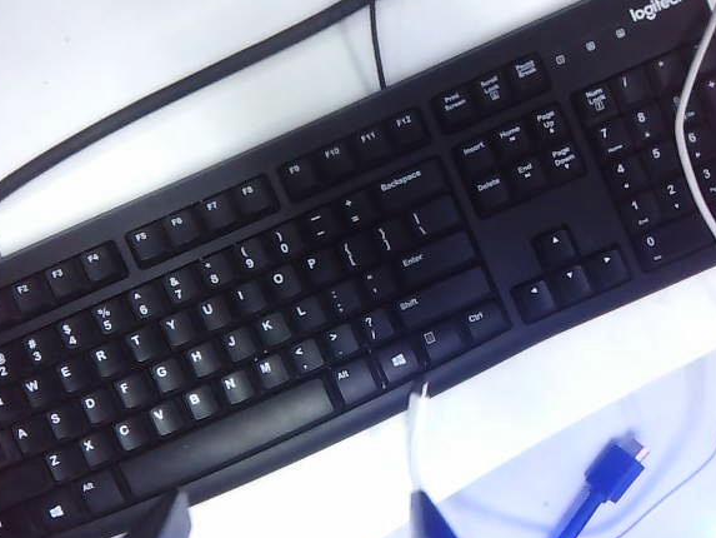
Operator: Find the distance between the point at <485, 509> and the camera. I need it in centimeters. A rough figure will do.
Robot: 35 centimeters
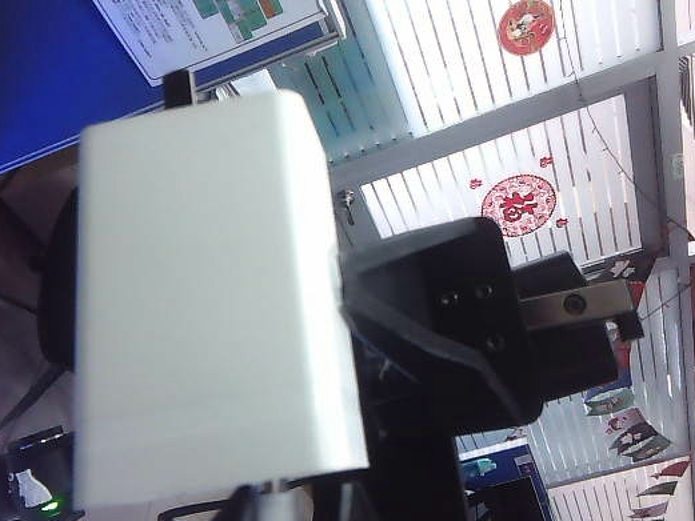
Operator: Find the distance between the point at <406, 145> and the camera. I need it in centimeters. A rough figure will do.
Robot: 203 centimeters
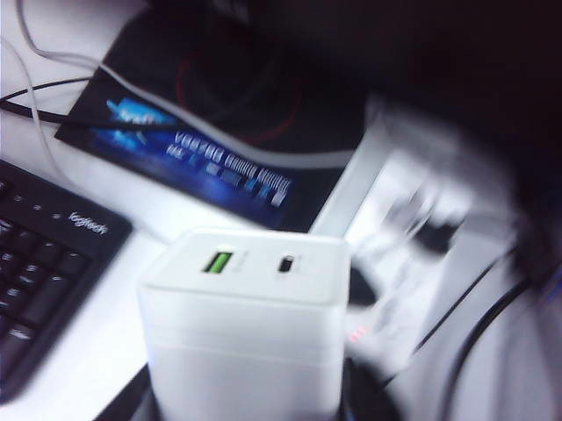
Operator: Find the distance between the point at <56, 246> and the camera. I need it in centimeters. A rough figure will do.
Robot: 30 centimeters
